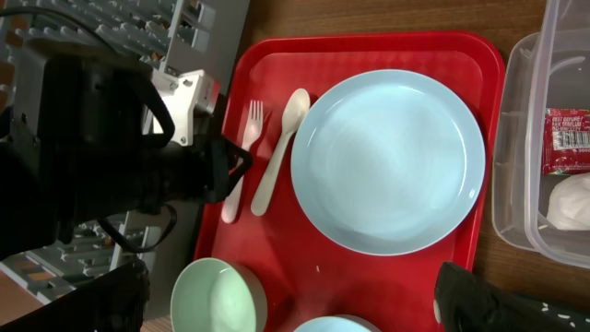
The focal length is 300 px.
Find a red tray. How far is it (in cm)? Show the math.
Position in the image: (323, 280)
Edge pixels: (255, 161), (483, 202)
Size in the image = sqrt((483 - 255)^2 + (202 - 161)^2) = 232 px
Actual size: about 24.5 cm
Depth = focal length * actual size / size in the image = 300 * 24.5 / 232 = 31.7 cm
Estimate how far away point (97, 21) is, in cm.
46.2
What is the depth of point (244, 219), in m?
0.372
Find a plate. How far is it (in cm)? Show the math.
Position in the image: (388, 157)
Edge pixels: (291, 162), (484, 162)
Size in the image = 484 - 291 = 193 px
Actual size: about 18.4 cm
Depth = focal length * actual size / size in the image = 300 * 18.4 / 193 = 28.6 cm
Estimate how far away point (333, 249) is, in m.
0.320
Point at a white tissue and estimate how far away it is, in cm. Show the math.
Position in the image: (568, 215)
Edge pixels: (568, 178), (568, 230)
Size in the image = 230 - 178 = 52 px
Actual size: about 3.9 cm
Depth = focal length * actual size / size in the image = 300 * 3.9 / 52 = 22.5 cm
